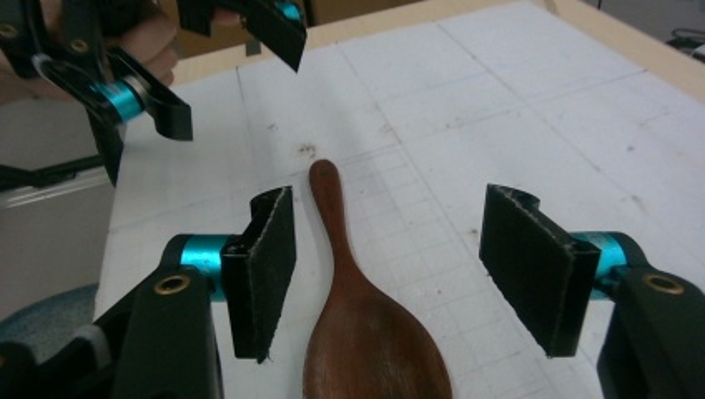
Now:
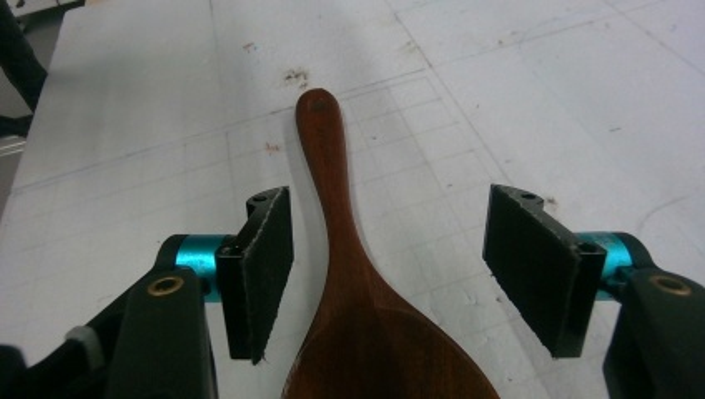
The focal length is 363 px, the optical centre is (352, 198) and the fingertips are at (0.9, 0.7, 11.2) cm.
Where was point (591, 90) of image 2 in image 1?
[505, 159]
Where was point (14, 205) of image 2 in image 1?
[113, 240]
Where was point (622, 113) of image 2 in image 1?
[523, 174]
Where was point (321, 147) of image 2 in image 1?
[327, 198]
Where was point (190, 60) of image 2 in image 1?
[230, 136]
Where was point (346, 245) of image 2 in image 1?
[344, 259]
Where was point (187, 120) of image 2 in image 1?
[231, 180]
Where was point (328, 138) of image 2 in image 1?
[331, 193]
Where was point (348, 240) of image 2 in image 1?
[345, 256]
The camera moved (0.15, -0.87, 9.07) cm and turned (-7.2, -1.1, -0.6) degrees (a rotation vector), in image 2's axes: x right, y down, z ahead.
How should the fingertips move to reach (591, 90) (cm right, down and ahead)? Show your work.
In image 1: (505, 159)
Lens distortion: small
Without the rotation = (505, 159) rotated by (7.2, 1.1, 0.6) degrees = (517, 113)
Parallax in x = 517 − 591 = -74 px
Pixels from centre = 517 − 352 = 165 px
Depth = (focal length × move right − pixels from centre × move ahead) / parallax = (363 × 0.15 − 165 × 9.07) / (-74) = (54.45 − 1496.55) / (-74) = -1442.1 / (-74) = 19.5 cm
Right of the camera = (x − centre x) × depth / focal length = (591 − 352) × 19.5 / 363 = 12.8 cm
Down from the camera = (y − centre y) × depth / focal length = (90 − 198) × 19.5 / 363 = -5.8 cm
Offset = (right, down, depth) − fingertips = (12.8, -5.8, 19.5) − (0.9, 0.7, 11.2) = (11.9, -6.5, 8.3) cm
Between the fingers? no
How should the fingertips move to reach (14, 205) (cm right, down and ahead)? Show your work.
In image 1: (113, 240)
Lens distortion: small
Without the rotation = (113, 240) rotated by (7.2, 1.1, 0.6) degrees = (124, 192)
Parallax in x = 124 − 14 = 110 px
Pixels from centre = 124 − 352 = -228 px
Depth = (focal length × move right − pixels from centre × move ahead) / parallax = (363 × 0.15 − (-228) × 9.07) / 110 = (54.45 − (-2067.96)) / 110 = 2122.41 / 110 = 19.3 cm
Right of the camera ≈ -18.2 cm
Down from the camera ≈ 0.4 cm
Offset = (right, down, depth) − fingertips = (-18.2, 0.4, 19.3) − (0.9, 0.7, 11.2) = (-19.1, -0.3, 8.1) cm
Between the fingers? no
